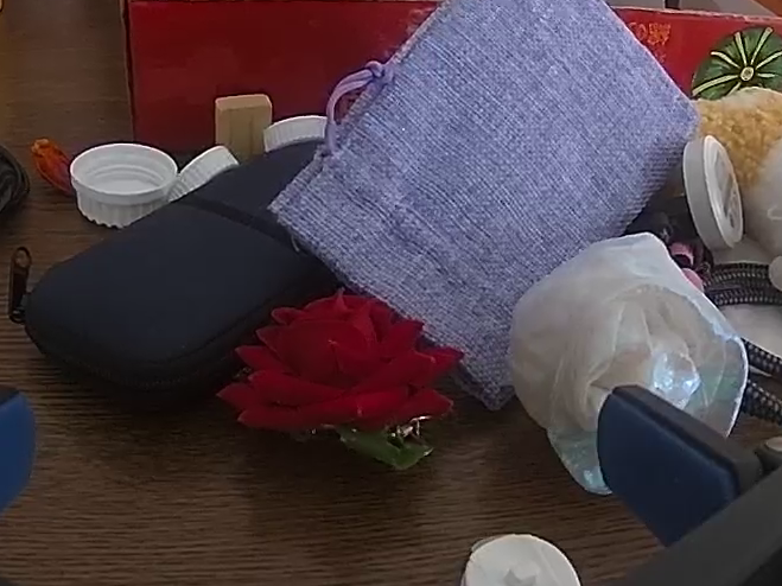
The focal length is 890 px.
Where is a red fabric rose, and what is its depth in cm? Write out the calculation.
Location: (338, 361)
Endpoints: (246, 365), (459, 358)
Size in pixels = sqrt((459 - 246)^2 + (365 - 358)^2) = 213 px
Real size: about 5.5 cm
Depth = focal length * real size / size in pixels = 890 * 5.5 / 213 = 23.0 cm
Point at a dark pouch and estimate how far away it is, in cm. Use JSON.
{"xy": [147, 313], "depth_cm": 24.1}
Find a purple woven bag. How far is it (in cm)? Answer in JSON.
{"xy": [523, 126], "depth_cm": 27.3}
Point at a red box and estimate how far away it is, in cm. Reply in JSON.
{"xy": [234, 18], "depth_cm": 35.0}
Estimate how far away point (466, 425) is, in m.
0.244
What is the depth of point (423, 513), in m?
0.215
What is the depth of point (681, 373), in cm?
20.0
